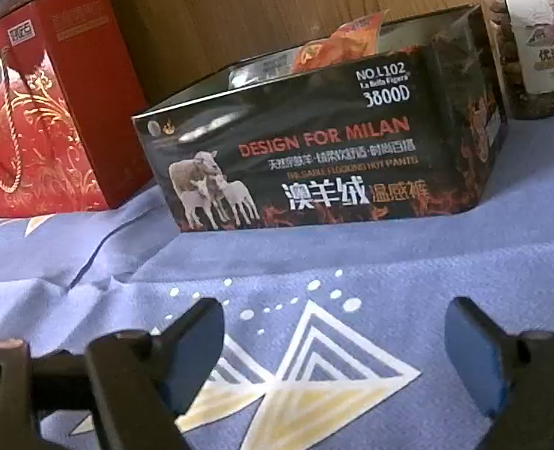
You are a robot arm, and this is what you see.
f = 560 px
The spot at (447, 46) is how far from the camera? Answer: 9.7 inches
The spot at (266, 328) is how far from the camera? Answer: 9.3 inches
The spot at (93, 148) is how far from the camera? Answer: 18.4 inches
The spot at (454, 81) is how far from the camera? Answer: 9.9 inches
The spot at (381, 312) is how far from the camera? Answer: 8.4 inches
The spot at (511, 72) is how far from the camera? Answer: 13.0 inches
